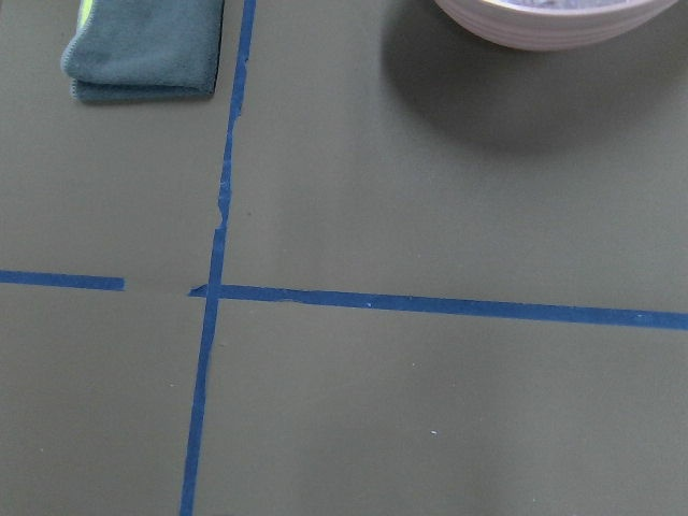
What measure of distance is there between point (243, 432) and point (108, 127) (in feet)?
0.851

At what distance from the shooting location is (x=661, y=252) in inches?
12.01

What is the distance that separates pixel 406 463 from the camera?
0.315 meters

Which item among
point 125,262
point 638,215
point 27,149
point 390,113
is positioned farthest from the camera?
point 27,149

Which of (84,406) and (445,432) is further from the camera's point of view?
(84,406)

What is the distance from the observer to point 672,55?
0.321 m

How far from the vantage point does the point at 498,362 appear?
31.3 centimetres

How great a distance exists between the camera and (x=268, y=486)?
329 mm

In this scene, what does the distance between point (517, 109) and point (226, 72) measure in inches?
8.55

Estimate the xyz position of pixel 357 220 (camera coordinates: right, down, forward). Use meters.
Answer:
(0.008, -0.025, 0.345)

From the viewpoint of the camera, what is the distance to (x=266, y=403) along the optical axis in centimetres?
33.8

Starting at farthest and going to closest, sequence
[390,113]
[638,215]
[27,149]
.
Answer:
[27,149]
[390,113]
[638,215]

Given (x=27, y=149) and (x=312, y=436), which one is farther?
(x=27, y=149)

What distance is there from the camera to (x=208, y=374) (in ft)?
1.144

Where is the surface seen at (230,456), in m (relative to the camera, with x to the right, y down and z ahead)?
(-0.078, 0.136, 0.337)

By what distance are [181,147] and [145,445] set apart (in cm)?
21.9

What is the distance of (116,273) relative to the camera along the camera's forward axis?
0.375 meters

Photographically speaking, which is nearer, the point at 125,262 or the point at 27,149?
the point at 125,262

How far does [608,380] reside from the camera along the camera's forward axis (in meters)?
0.300

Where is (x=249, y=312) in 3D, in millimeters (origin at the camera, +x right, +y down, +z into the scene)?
(-67, 39, 350)

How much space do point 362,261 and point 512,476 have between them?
163mm

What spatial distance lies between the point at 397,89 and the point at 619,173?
15.7 cm

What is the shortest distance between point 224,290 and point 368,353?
0.112 metres
